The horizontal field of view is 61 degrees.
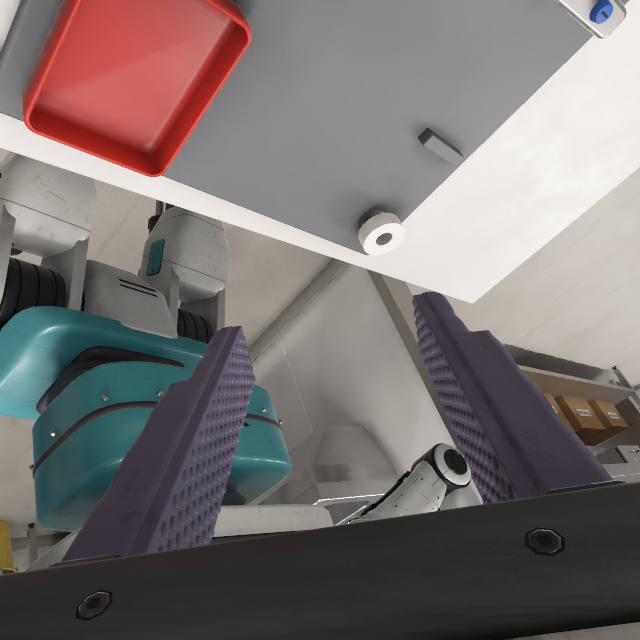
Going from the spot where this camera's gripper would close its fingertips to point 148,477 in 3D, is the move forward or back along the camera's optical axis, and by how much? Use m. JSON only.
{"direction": "back", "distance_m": 0.091}

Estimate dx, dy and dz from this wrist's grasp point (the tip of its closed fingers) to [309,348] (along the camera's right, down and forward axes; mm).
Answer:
(-45, 102, 1867)

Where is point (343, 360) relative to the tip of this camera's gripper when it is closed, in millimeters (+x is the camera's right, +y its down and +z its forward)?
(79, 138, 1725)

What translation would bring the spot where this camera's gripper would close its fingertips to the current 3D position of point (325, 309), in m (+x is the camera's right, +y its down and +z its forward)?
(0.016, -0.047, 1.836)

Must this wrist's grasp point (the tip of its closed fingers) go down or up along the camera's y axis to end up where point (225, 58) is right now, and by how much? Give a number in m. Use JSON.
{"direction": "up", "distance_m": 0.167}

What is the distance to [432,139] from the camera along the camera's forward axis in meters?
0.451

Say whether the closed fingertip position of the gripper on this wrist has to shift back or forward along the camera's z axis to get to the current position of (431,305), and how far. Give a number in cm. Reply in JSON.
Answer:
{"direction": "back", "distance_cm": 2.3}

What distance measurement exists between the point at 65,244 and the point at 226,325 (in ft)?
4.622

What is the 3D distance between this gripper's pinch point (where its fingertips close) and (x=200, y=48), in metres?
0.232

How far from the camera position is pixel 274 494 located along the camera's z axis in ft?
5.071

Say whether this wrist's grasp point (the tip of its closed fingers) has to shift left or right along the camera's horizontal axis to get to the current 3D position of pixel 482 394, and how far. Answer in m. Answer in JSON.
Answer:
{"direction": "right", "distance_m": 0.033}

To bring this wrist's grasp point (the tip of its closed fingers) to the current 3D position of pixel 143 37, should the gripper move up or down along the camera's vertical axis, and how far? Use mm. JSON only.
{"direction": "up", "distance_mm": 175}

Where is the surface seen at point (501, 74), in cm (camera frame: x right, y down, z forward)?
(14.6, -19.8, 43.6)

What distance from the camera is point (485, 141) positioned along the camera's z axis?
50.8 cm

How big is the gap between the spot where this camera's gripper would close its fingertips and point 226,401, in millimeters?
57

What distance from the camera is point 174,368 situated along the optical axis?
61.0 cm

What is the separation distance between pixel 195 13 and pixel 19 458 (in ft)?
8.615

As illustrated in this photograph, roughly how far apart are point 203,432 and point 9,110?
298 millimetres

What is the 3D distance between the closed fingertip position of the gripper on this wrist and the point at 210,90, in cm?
21.2

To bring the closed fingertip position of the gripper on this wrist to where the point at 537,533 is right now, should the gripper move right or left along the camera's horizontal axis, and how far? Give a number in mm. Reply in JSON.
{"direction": "right", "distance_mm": 23}
